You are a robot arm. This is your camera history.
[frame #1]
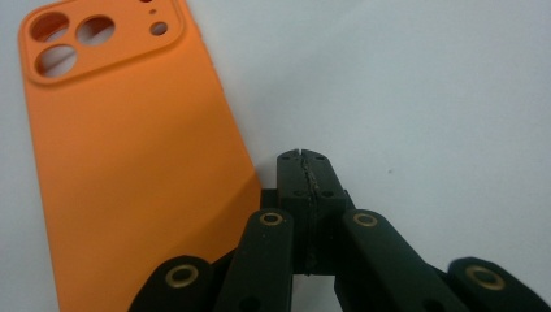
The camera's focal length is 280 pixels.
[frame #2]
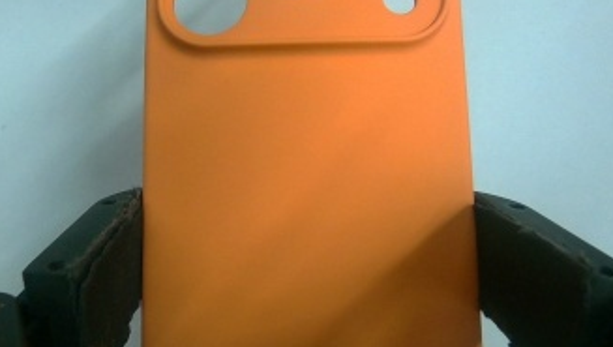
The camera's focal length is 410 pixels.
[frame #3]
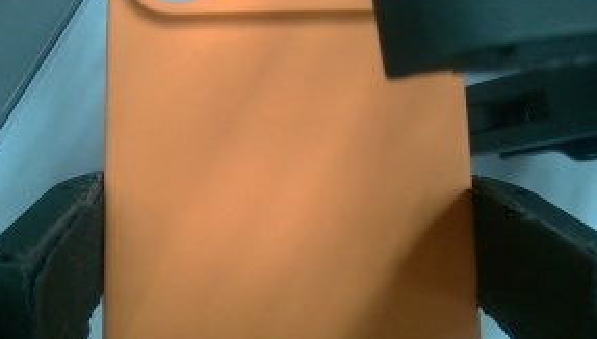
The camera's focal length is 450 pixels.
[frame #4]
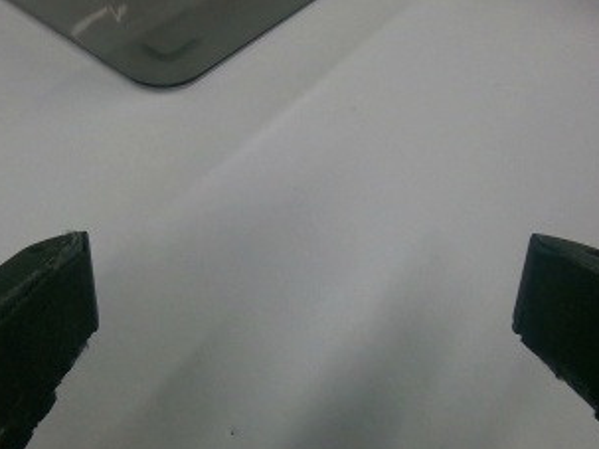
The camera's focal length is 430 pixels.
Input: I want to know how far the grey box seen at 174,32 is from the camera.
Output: 0.204 meters.
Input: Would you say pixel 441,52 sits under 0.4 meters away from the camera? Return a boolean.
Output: True
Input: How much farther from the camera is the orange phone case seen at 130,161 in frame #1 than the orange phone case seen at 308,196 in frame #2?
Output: 0.022 meters.
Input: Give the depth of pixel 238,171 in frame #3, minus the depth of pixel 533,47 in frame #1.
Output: -0.055 meters.
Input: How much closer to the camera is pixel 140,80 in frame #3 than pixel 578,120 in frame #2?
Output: 0.106 meters.
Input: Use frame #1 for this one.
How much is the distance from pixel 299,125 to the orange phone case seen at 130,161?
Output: 0.070 meters.
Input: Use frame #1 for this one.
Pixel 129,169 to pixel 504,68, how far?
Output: 0.172 meters.
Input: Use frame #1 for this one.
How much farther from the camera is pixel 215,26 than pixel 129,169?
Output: 0.035 meters.
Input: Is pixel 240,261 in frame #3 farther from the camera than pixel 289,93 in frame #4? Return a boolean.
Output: False
